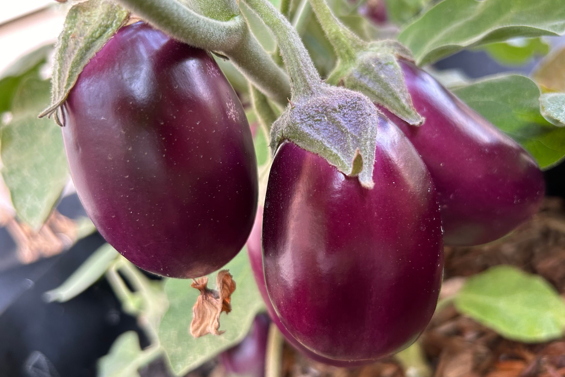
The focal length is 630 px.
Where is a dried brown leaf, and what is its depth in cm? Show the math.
Location: (211, 304)
Opposite edges: (198, 337), (225, 270)
Apparent size = sqrt((225 - 198)**2 + (337 - 270)**2) = 72 px
Physical size ~ 2.9 cm
Depth = focal length * physical size / apparent size = 630 * 2.9 / 72 = 25.4 cm
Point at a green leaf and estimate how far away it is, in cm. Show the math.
Location: (32, 154)
Opposite edges: (29, 76), (37, 228)
Apparent size = sqrt((37 - 29)**2 + (228 - 76)**2) = 152 px
Physical size ~ 7.9 cm
Depth = focal length * physical size / apparent size = 630 * 7.9 / 152 = 32.7 cm
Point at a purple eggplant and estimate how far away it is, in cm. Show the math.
Location: (163, 153)
Opposite edges: (120, 30), (203, 274)
Apparent size = sqrt((203 - 120)**2 + (274 - 30)**2) = 258 px
Physical size ~ 9.0 cm
Depth = focal length * physical size / apparent size = 630 * 9.0 / 258 = 22.0 cm
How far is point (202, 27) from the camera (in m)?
0.219
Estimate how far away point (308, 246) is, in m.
0.219
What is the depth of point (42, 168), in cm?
32.7
